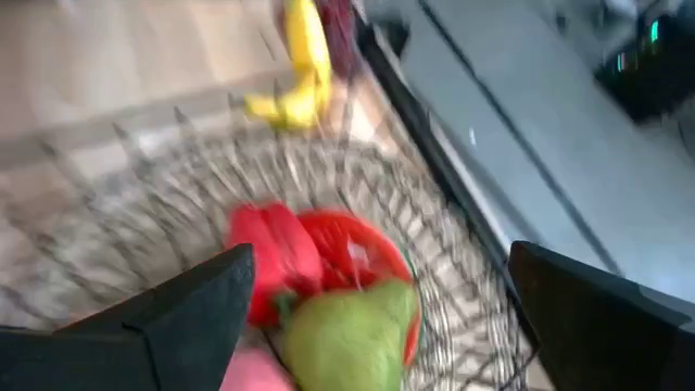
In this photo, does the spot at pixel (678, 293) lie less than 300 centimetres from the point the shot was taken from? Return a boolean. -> true
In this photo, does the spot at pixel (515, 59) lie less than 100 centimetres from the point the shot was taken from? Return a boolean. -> false
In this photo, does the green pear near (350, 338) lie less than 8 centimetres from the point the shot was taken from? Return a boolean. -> false
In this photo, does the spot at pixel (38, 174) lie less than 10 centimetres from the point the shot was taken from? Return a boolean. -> false
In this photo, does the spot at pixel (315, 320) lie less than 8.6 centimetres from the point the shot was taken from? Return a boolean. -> false
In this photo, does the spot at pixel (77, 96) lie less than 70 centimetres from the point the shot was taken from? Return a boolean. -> true
